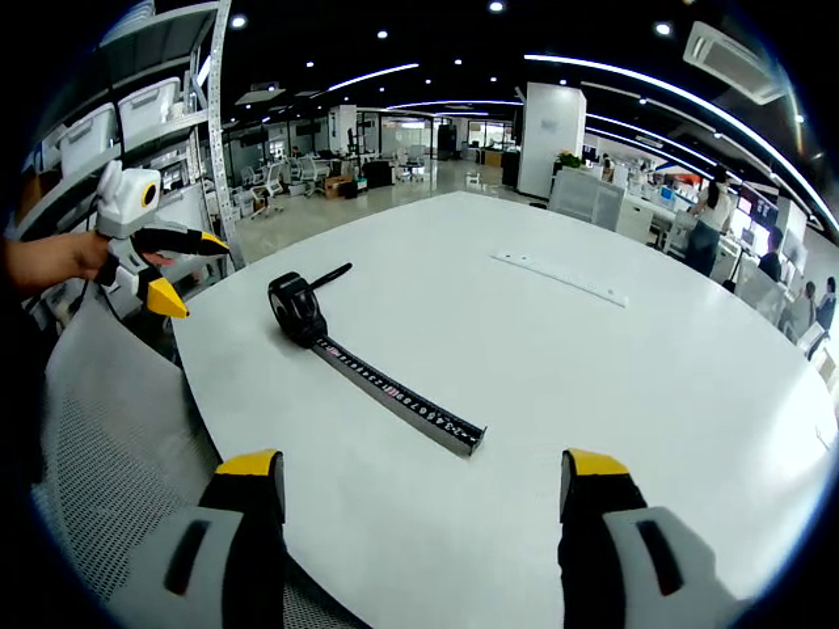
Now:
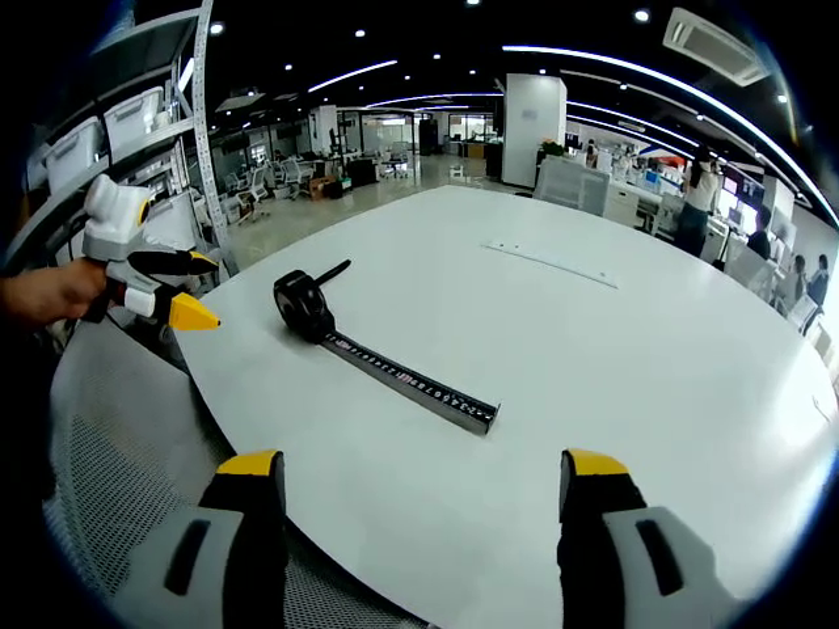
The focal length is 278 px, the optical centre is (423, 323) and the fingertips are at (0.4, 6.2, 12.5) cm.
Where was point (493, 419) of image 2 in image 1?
[478, 442]
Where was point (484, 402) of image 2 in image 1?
[470, 424]
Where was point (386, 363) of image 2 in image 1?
[373, 374]
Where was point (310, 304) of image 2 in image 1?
[301, 308]
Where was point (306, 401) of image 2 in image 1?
[291, 406]
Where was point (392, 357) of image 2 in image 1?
[380, 368]
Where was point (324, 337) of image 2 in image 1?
[315, 342]
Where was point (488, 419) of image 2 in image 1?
[472, 442]
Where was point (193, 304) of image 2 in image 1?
[168, 292]
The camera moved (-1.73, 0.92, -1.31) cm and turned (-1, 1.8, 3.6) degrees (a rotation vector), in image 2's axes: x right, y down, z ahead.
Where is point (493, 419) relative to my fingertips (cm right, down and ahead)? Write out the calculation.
Same point in image 1: (478, 442)
Lens distortion: small
Corrected for the turn = (478, 442) rotated by (1, -1.8, -3.6) degrees = (476, 432)
Shift in x = 476 - 493 = -17 px
Pixels from centre = 476 - 423 = 53 px
Depth = (focal length · move right - pixels from centre · move ahead) / shift = (278 · (-1.73) - 53 · (-1.31)) / (-17) = (-480.94 - (-69.43)) / (-17) = -411.51 / (-17) = 24.2 cm
Right of the camera ≈ 6.4 cm
Down from the camera ≈ 8.9 cm
Offset = (right, down, depth) - fingertips = (6.4, 8.9, 24.2) - (0.4, 6.2, 12.5) = (6.0, 2.7, 11.7) cm
Between the fingers? no
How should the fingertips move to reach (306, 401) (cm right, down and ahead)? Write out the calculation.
Same point in image 1: (291, 406)
Lens distortion: too large to triangulate
Depth ≈ 28.0 cm
Right of the camera ≈ -13.1 cm
Down from the camera ≈ 8.6 cm
Offset = (right, down, depth) - fingertips = (-13.1, 8.6, 28.0) - (0.4, 6.2, 12.5) = (-13.5, 2.4, 15.5) cm
Between the fingers? no
